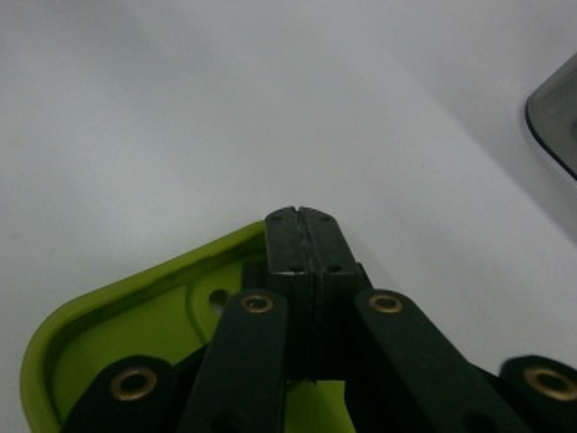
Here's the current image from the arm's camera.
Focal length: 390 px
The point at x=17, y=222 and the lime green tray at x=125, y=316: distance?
around 4.4 cm
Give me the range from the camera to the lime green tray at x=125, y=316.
around 9.7 cm
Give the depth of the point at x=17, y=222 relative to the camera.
around 10.6 cm
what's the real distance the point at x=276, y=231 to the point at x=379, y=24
around 12.4 cm
